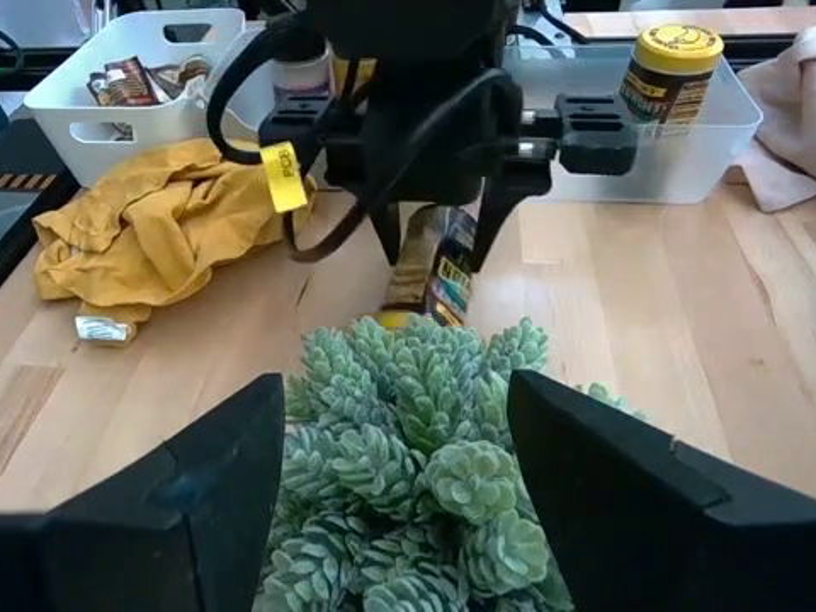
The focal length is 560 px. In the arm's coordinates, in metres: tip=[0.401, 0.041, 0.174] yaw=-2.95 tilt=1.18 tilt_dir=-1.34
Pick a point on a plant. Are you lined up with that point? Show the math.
Plant: pixel (419, 444)
Where the gripper would land if it went straight down: (395, 511)
Gap right in the picture ≈ 0.008 m
Gap up in the picture ≈ 0.019 m
Picture right, in the arm's axes = (cos(yaw), sin(yaw)) = (cos(-2.95), sin(-2.95)) = (-0.982, -0.190)
Picture up, in the arm's axes = (-sin(yaw), cos(yaw)) = (0.190, -0.982)
Move = gap right * picture right + gap up * picture up = 0.008 * (-0.982, -0.190) + 0.019 * (0.190, -0.982) = (-0.004, -0.020) m
New position = tip + move = (0.401, 0.041) + (-0.004, -0.020) = (0.397, 0.021) m
Length of the move = sqrt((-0.004)^2 + (-0.020)^2) = 0.02040 m
Lined up (within 0.02 m)? 0.02040 >= 0.02, so no
